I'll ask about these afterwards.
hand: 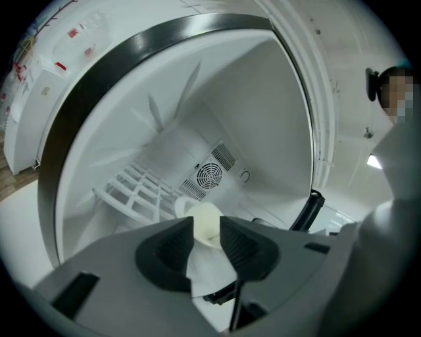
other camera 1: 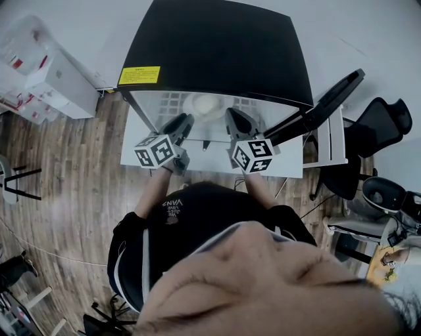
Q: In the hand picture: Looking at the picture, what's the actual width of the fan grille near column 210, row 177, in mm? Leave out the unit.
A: 81
